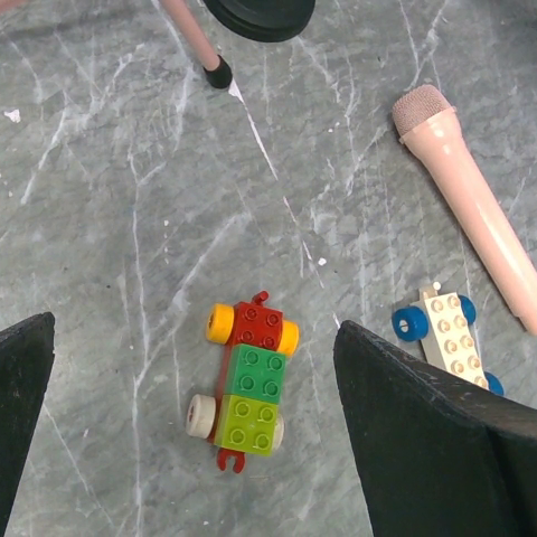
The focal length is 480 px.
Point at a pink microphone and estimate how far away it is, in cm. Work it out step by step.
Location: (422, 112)
Edges: (410, 92), (534, 333)
Apparent size = √((534 − 410)² + (333 − 92)²) = 271 px
Real size ≈ 23.0 cm
Distance from the camera = focal length × real size ÷ apparent size = 480 × 23.0 ÷ 271 = 40.7 cm
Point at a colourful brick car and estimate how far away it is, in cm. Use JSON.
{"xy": [235, 418], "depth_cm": 29.2}
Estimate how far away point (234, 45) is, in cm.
42.0
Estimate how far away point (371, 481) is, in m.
0.117
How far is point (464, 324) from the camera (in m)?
0.371
